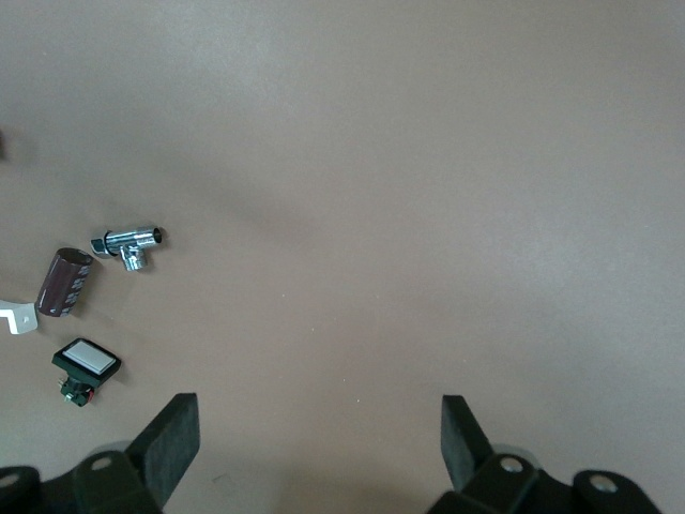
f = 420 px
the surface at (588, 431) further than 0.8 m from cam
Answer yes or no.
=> No.
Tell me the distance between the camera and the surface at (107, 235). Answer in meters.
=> Measured from the camera, the surface at (107, 235) is 0.370 m away.
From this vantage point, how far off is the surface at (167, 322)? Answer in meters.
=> The z-distance from the camera to the surface at (167, 322) is 0.404 m.
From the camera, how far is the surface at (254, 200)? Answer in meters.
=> The depth at the surface at (254, 200) is 0.374 m.
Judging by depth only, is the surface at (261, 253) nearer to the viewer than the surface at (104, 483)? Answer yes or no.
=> No.
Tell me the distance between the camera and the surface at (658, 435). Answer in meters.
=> The surface at (658, 435) lies at roughly 0.390 m from the camera.
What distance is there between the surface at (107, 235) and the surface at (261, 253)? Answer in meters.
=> The distance of the surface at (107, 235) from the surface at (261, 253) is about 0.138 m.
